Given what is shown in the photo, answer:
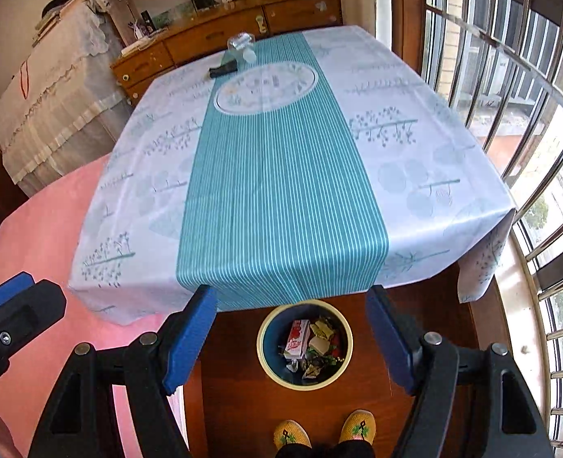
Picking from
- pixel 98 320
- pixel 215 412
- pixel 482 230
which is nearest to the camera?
pixel 482 230

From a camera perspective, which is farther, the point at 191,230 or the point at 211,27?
the point at 211,27

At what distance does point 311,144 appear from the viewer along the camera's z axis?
0.301m

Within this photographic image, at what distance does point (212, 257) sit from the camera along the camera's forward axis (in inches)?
9.97

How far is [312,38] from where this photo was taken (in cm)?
50.0

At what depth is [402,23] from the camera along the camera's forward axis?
59.2 centimetres

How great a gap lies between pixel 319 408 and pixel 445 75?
128.6 cm

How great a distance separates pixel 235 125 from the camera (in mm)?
359

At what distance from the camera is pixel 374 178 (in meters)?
0.256

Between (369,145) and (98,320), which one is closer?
(369,145)

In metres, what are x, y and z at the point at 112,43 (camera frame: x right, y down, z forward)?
(-0.987, -1.039, 0.881)

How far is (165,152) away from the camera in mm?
370

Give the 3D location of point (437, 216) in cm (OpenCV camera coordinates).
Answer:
(15.7, -1.1, 21.8)

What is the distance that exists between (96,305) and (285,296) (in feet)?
1.033

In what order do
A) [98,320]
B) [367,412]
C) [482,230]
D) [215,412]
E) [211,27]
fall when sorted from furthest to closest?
[211,27]
[215,412]
[367,412]
[98,320]
[482,230]

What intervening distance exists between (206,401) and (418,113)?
96.9 centimetres

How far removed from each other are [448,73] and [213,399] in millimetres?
1494

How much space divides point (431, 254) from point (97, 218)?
0.485 m

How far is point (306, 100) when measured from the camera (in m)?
0.354

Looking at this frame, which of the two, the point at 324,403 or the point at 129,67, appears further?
the point at 129,67

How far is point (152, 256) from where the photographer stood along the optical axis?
0.272 meters

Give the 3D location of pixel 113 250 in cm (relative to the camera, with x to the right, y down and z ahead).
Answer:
(-23.5, 3.1, 29.3)

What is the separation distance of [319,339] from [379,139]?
21.95 inches
